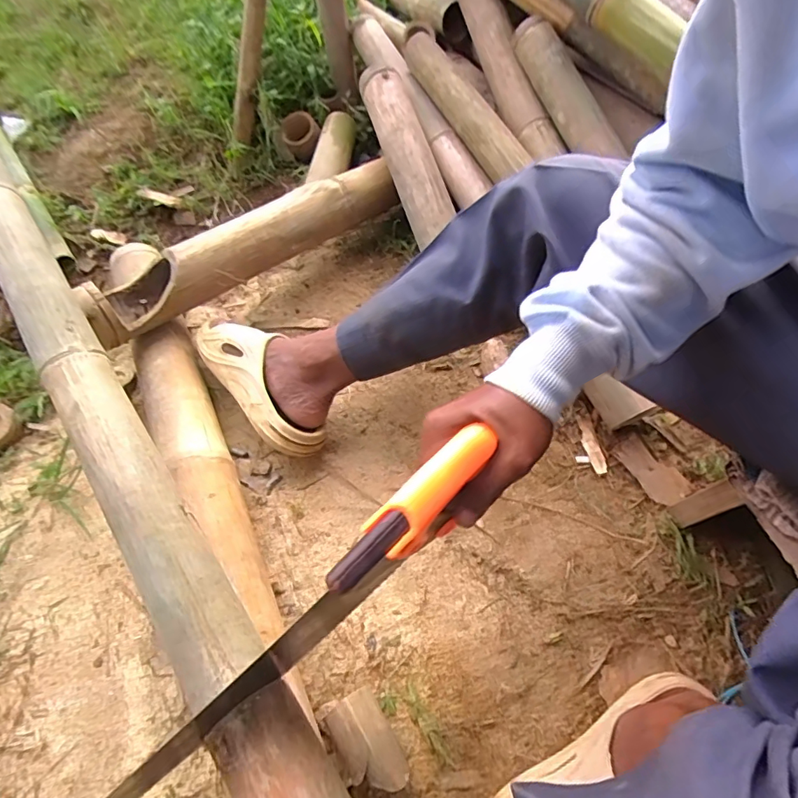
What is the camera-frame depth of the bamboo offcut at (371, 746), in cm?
46.4
